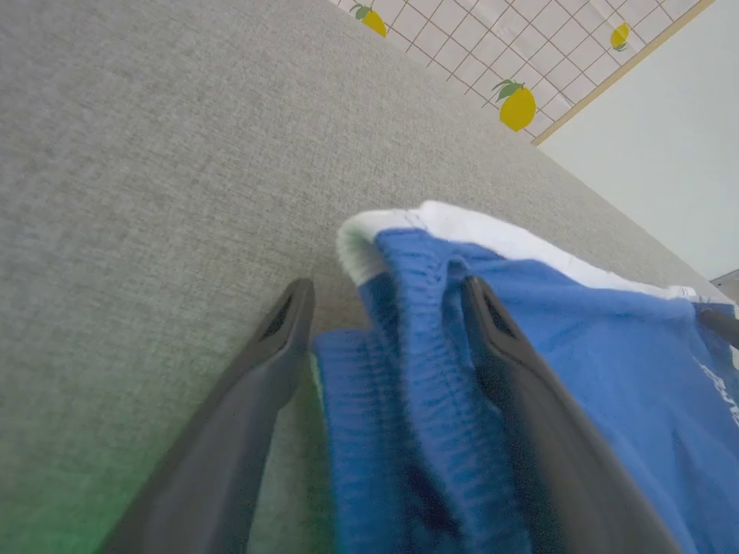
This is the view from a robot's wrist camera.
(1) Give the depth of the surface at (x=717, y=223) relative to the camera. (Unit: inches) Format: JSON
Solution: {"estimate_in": 46.0}
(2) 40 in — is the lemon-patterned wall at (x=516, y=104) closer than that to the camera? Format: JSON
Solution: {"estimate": true}
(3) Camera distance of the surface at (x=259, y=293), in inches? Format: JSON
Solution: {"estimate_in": 4.0}
